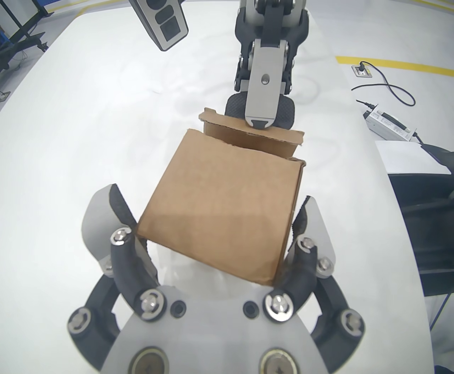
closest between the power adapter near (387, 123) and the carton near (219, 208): carton
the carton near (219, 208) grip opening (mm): 84
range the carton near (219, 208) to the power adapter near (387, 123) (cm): 125
